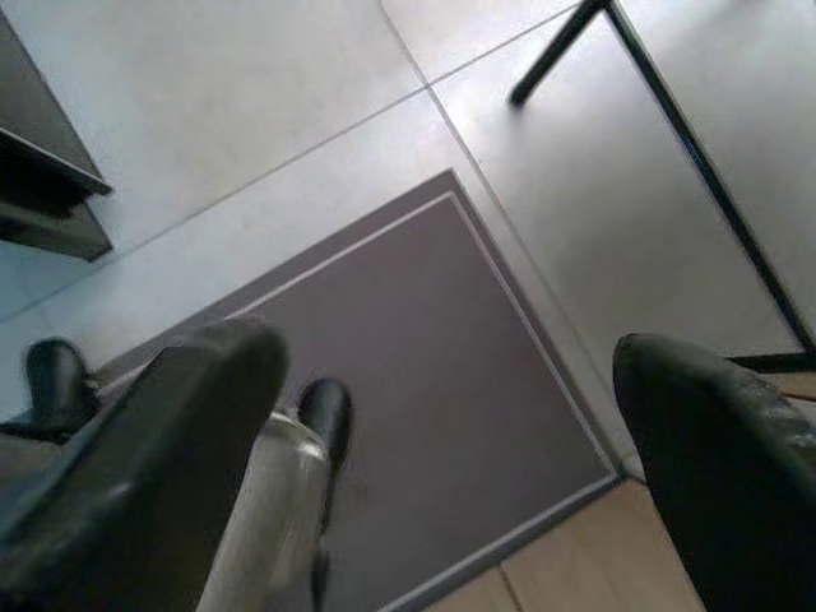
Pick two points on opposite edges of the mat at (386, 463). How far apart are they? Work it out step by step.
Physical span: about 46.8 cm
Edges: (275, 268), (457, 587)
Apparent span = sqrt((457 - 275)^2 + (587 - 268)^2) = 367 px
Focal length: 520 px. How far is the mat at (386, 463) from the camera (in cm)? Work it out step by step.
Depth = focal length * physical span / apparent span = 520 * 46.8 / 367 = 66.3 cm
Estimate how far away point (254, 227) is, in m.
0.668
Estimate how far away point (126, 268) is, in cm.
65.8
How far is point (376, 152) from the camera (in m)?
0.674
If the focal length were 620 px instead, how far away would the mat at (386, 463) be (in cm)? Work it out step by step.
Depth = focal length * physical span / apparent span = 620 * 46.8 / 367 = 79.1 cm
